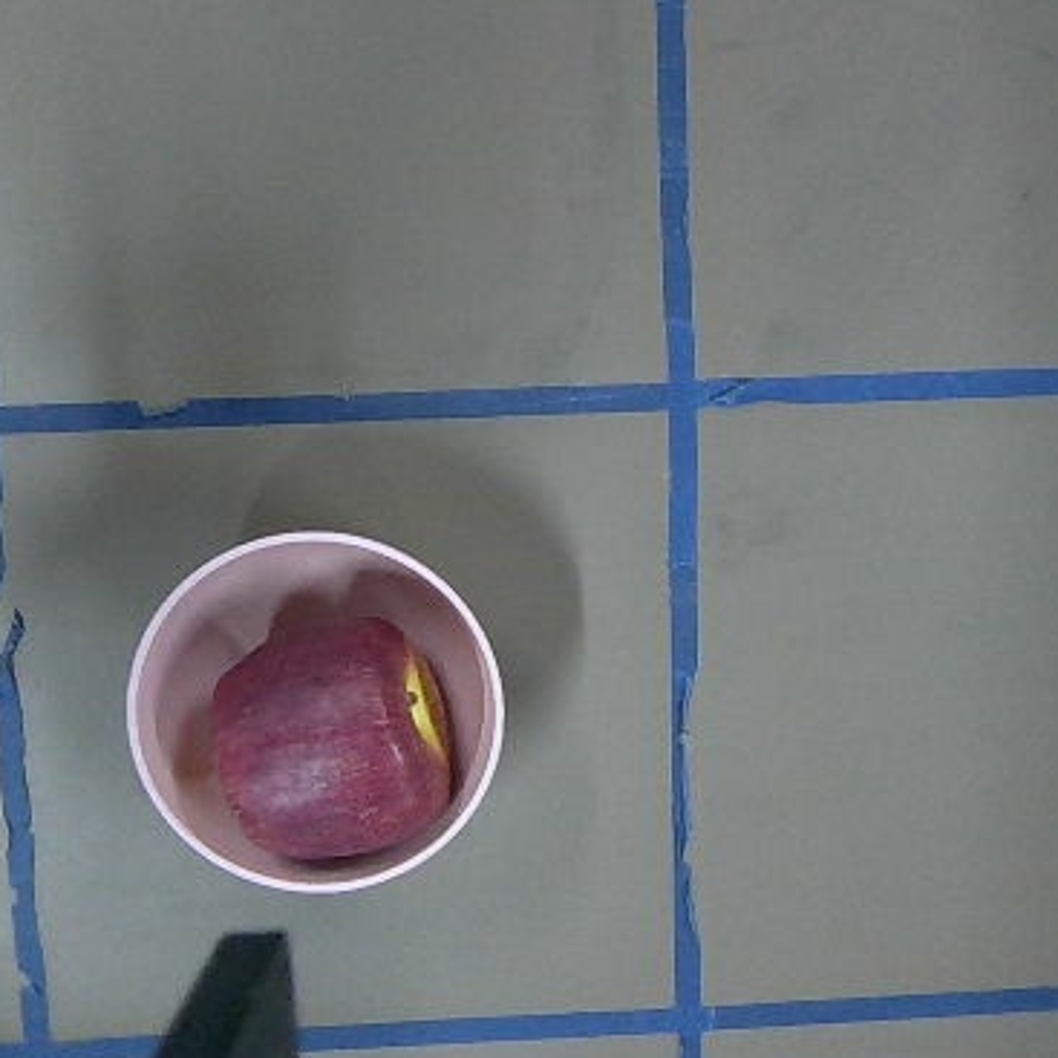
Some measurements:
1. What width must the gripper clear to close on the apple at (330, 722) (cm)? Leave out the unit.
7.5
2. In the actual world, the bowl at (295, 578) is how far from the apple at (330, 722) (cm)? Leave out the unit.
6.4
